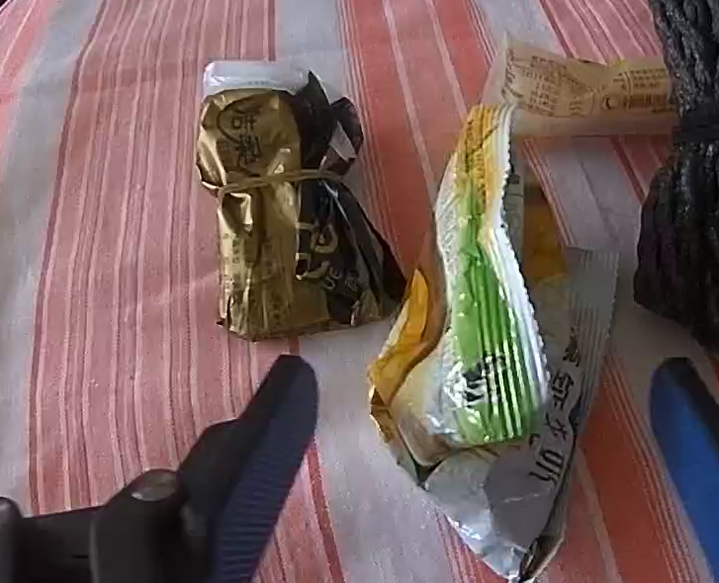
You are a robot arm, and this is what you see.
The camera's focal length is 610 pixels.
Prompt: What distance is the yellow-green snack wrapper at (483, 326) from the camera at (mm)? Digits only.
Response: 103

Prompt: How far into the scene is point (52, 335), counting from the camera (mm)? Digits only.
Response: 169

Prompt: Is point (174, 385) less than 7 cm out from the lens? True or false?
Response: false

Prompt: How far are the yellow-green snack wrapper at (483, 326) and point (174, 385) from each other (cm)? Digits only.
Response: 9.4

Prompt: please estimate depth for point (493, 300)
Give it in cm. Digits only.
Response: 10.3

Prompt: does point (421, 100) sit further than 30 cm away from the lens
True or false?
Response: false

